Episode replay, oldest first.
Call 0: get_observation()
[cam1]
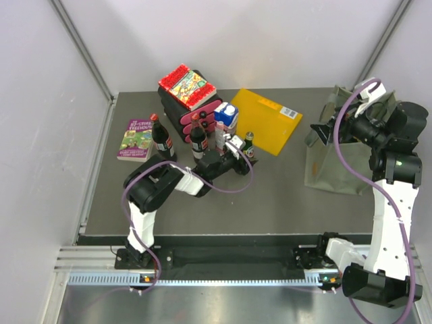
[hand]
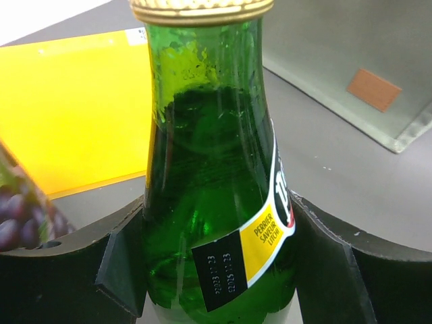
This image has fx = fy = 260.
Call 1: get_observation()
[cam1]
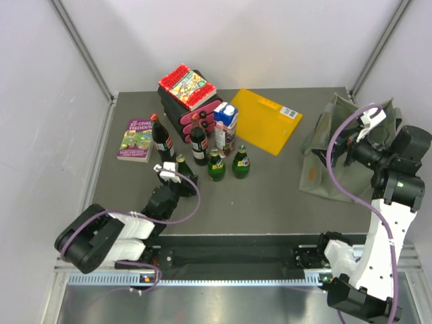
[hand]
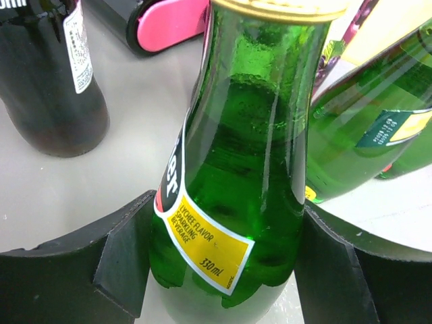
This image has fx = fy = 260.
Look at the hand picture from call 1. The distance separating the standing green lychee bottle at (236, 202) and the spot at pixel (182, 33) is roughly 250 millimetres.
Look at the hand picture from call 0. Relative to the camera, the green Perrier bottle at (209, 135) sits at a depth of 71 millimetres.
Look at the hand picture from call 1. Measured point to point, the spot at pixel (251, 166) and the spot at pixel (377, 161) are 120 millimetres apart.
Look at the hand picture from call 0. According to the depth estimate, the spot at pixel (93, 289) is 72 millimetres from the camera.
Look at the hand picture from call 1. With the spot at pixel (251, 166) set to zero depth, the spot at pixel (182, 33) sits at 201 millimetres.
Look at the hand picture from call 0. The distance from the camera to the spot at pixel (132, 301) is 102 millimetres.
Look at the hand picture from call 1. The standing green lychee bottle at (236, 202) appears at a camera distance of 82 millimetres.
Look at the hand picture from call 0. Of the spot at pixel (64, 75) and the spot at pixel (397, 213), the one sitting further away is the spot at pixel (64, 75).
